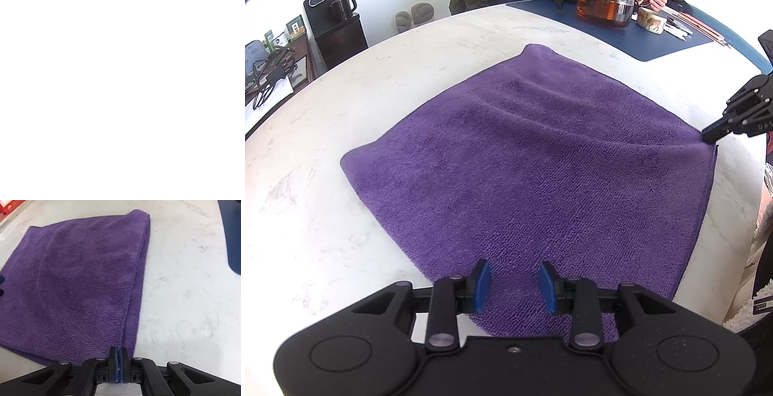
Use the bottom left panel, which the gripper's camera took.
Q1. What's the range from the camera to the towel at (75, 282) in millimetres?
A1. 244

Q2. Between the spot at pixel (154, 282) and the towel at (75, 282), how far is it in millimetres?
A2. 116

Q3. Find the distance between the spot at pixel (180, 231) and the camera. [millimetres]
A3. 273

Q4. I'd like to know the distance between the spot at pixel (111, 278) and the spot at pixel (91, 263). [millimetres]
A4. 49

